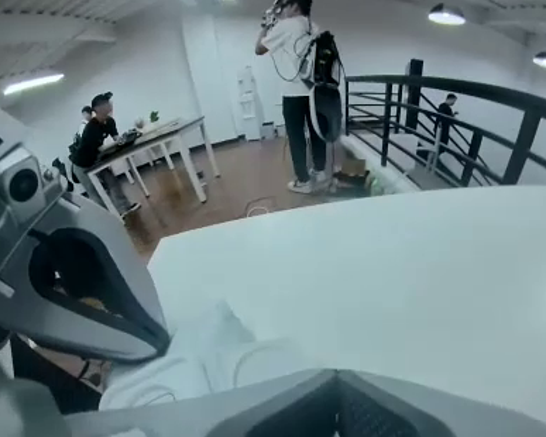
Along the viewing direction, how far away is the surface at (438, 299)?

Its depth is about 136 mm.

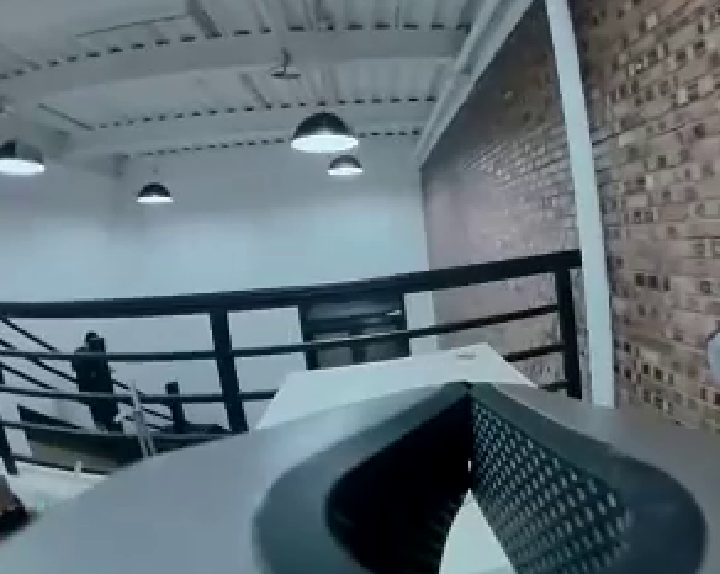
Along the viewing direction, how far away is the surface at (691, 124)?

Its depth is about 744 mm.

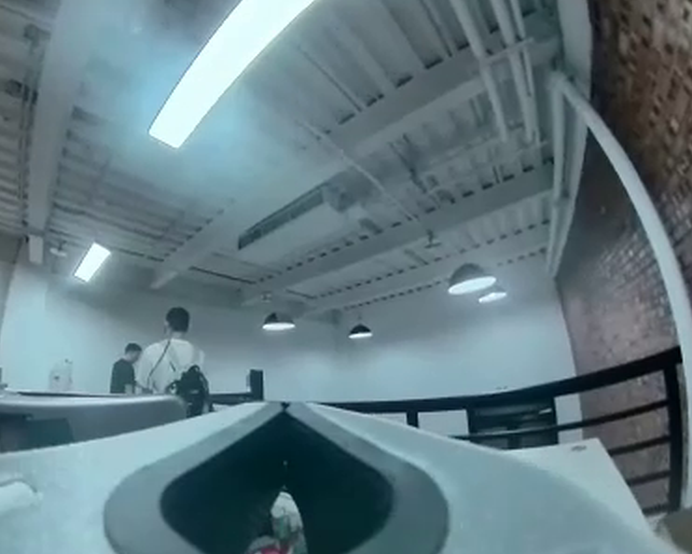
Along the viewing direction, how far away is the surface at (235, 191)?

Its depth is about 2642 mm.

